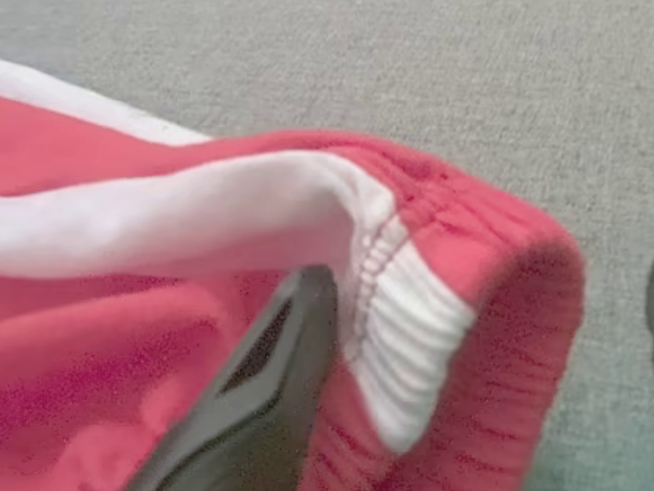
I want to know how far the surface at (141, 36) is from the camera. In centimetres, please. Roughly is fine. approximately 26 centimetres
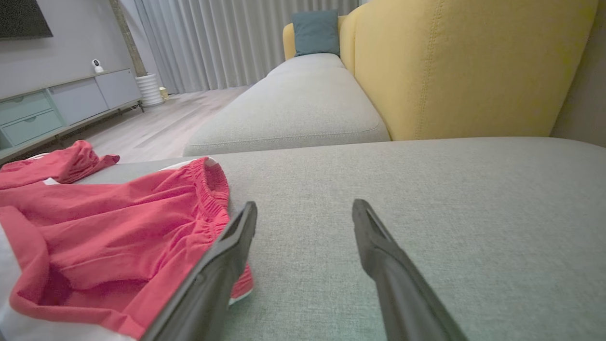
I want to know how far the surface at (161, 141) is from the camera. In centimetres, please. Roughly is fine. approximately 178 centimetres
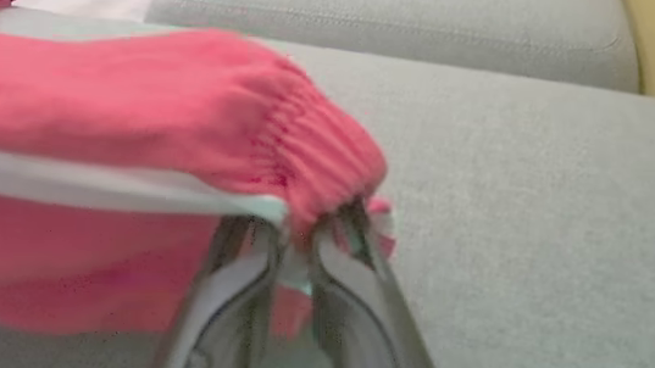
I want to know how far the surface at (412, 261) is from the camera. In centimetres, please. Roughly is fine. approximately 27 centimetres
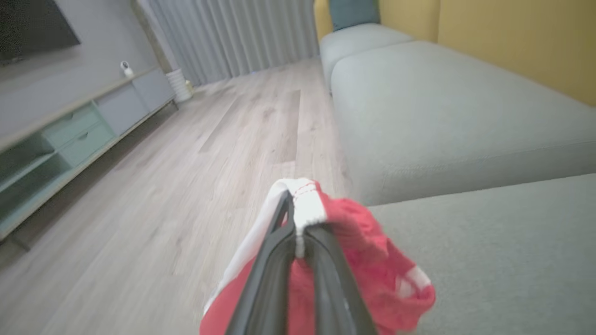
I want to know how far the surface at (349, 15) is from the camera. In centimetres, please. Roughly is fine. approximately 213 centimetres
